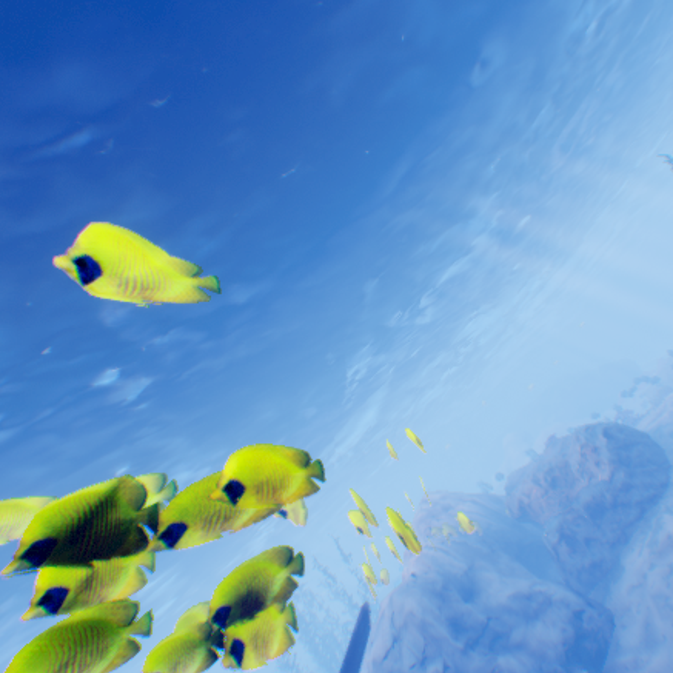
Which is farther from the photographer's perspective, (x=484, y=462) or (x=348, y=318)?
(x=484, y=462)

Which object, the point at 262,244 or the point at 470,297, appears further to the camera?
the point at 470,297

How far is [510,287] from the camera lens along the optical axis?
1393 inches

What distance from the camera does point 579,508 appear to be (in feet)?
47.7

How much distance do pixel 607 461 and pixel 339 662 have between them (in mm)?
22899

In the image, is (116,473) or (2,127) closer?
(2,127)

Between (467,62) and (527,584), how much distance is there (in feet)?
48.9

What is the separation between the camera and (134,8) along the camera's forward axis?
7.56m

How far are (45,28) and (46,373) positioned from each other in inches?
291

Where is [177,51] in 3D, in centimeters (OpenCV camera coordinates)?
(-253, -466, 838)

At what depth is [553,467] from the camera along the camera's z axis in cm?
1683

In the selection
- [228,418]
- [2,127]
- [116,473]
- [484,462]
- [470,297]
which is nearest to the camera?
[2,127]

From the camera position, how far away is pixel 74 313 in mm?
11181

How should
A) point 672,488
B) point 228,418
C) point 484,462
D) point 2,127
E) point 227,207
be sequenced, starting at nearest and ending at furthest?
point 2,127, point 227,207, point 672,488, point 228,418, point 484,462

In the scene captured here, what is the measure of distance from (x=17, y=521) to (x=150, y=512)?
1.66 meters

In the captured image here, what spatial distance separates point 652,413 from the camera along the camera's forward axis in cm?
1941

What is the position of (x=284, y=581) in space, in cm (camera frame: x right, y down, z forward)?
(-34, 170, 353)

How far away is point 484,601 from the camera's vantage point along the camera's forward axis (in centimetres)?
1398

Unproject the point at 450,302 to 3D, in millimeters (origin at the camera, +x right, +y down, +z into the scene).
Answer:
(6798, -2001, 28225)

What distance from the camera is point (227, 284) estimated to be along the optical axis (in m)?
13.7

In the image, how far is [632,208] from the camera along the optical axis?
45.7 metres

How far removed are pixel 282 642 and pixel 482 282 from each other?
28.3 meters

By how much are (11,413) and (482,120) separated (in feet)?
51.0
